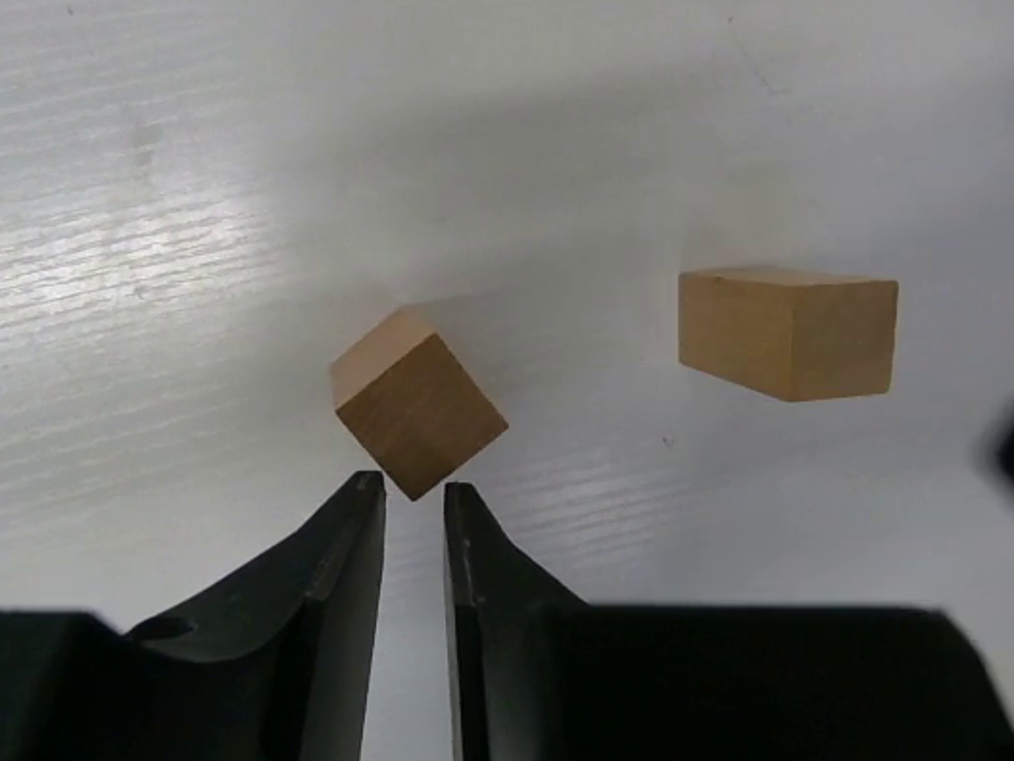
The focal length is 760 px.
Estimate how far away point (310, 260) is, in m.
0.18
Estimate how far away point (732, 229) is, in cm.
19.7
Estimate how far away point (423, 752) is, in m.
0.22
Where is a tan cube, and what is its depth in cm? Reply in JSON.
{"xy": [796, 335], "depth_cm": 15.3}
